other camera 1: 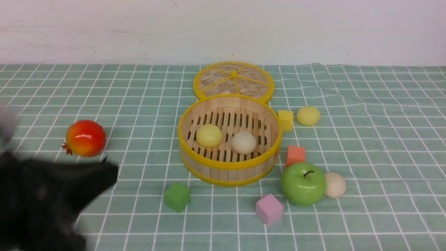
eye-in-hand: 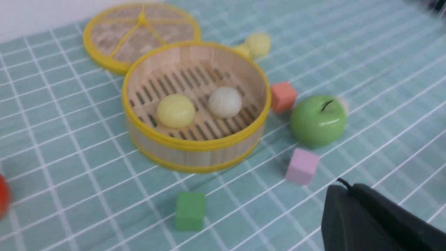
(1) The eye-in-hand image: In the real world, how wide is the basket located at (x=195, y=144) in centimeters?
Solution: 20.0
